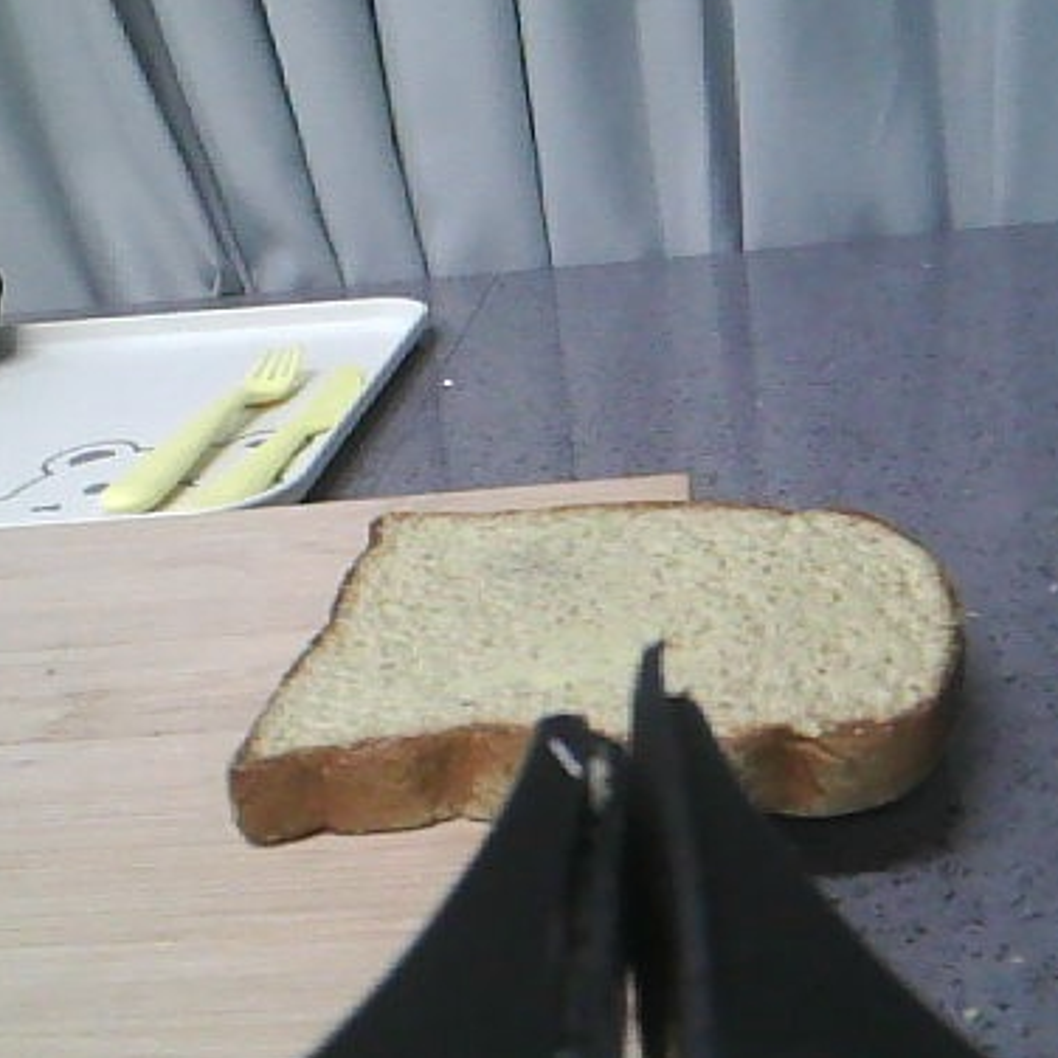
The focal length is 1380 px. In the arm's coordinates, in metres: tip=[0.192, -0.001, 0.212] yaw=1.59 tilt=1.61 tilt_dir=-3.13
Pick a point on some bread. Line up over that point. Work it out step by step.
Bread: pixel (808, 623)
Spot straight below the gripper: below the picture
Error right in the picture ≈ 0.032 m
Error up in the picture ≈ 0.164 m
Picture right, in the arm's axes = (cos(yaw), sin(yaw)) = (cos(1.59), sin(1.59)) = (-0.019, 1.000)
Picture up, in the arm's axes = (-sin(yaw), cos(yaw)) = (-1.000, -0.019)
Move = error right · picture right + error up · picture up = 0.032 · (-0.019, 1.000) + 0.164 · (-1.000, -0.019) = (-0.165, 0.029) m
Target = tip + move = (0.192, -0.001) + (-0.165, 0.029) = (0.027, 0.028) m
Length of the move = √((-0.165)² + 0.029²) = 0.168 m
Lined up before the move (within 0.02 m)? 0.168 ≥ 0.02, so no
